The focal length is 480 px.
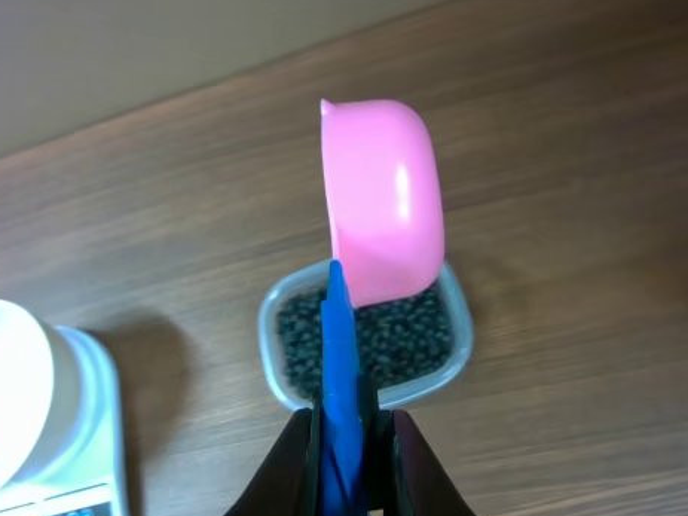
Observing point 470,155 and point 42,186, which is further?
point 42,186

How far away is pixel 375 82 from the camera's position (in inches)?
20.78

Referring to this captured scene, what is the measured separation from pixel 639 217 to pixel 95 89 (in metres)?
0.583

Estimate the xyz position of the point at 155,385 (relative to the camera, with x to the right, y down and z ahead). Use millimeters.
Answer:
(-183, 124, 470)

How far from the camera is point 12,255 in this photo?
56.0 cm

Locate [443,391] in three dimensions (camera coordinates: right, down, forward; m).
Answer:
(0.086, 0.115, 0.412)

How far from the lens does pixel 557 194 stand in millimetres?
445

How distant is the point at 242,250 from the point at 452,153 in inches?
9.21

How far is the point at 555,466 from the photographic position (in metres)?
0.376

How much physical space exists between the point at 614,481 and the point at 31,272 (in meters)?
0.609

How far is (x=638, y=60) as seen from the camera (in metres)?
0.470

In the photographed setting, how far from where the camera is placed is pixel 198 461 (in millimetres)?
438

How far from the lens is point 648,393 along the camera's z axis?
0.377 meters

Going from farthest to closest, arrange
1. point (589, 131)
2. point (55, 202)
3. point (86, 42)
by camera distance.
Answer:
point (55, 202)
point (86, 42)
point (589, 131)

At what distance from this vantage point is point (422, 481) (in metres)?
0.066

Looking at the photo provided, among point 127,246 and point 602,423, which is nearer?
point 602,423

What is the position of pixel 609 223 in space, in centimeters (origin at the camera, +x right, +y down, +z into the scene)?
(23.9, -3.1, 42.6)

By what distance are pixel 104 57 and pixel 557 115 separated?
1.552ft

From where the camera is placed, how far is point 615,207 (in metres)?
0.429

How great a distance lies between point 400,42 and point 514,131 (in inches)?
6.71

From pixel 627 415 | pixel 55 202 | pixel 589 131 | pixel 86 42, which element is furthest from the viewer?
pixel 55 202

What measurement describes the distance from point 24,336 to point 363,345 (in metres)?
0.323
